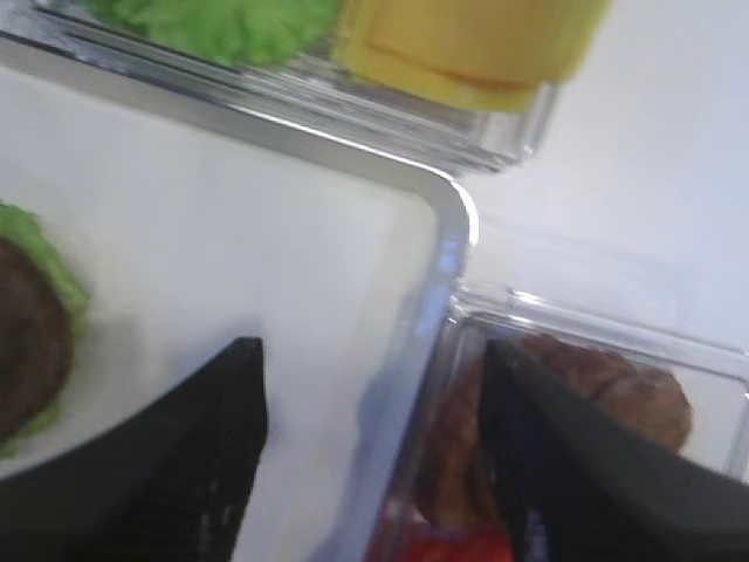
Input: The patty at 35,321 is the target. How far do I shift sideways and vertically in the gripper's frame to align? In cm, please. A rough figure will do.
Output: Move the gripper 13 cm to the left and 4 cm down.
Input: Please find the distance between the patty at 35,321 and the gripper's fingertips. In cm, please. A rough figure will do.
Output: About 17 cm from the patty at 35,321.
